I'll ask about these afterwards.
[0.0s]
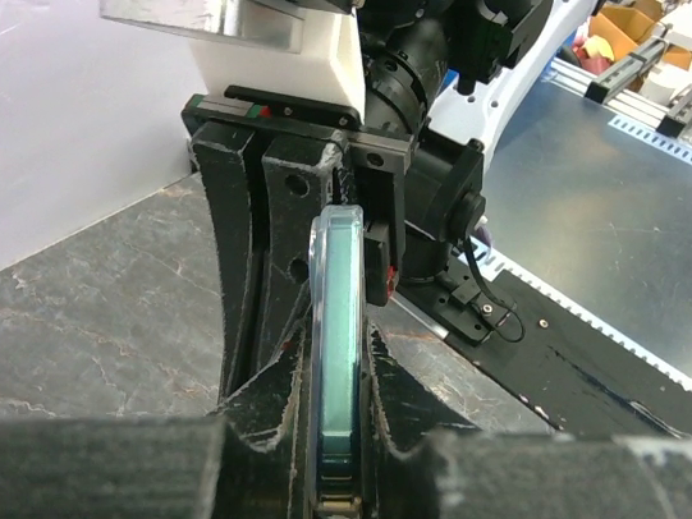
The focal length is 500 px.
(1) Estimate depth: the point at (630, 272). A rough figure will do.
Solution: 520 mm
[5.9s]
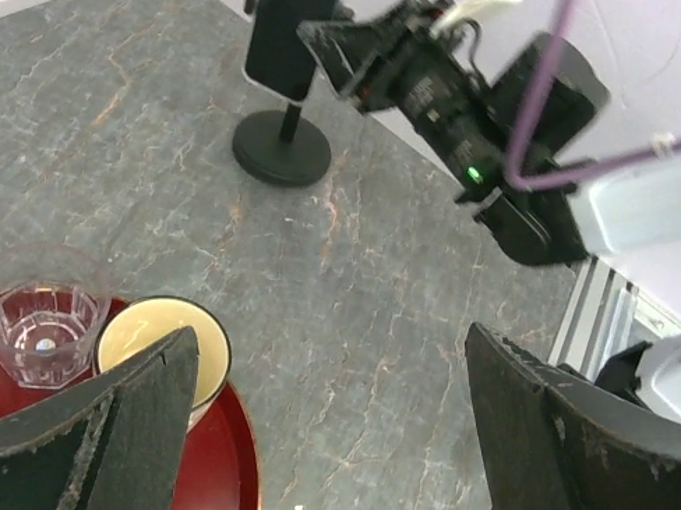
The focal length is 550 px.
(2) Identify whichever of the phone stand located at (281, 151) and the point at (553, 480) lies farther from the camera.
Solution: The phone stand located at (281, 151)
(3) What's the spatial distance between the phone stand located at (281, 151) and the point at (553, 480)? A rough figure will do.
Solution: 549 mm
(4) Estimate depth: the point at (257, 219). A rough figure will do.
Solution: 573 mm
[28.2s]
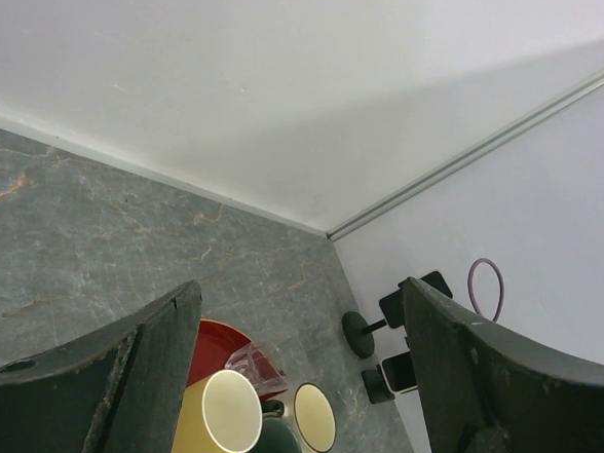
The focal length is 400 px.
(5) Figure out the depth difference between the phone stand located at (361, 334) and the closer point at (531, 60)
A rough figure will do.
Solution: 155 mm
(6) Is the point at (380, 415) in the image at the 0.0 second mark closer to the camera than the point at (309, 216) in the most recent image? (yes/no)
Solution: Yes
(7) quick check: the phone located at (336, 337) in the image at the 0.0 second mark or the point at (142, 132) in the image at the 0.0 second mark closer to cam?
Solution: The phone located at (336, 337) in the image at the 0.0 second mark
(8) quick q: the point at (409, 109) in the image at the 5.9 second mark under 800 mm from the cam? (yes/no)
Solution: Yes
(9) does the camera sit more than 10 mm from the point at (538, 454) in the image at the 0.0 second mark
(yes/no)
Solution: Yes
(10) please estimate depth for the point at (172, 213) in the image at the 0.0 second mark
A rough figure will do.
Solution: 522 mm
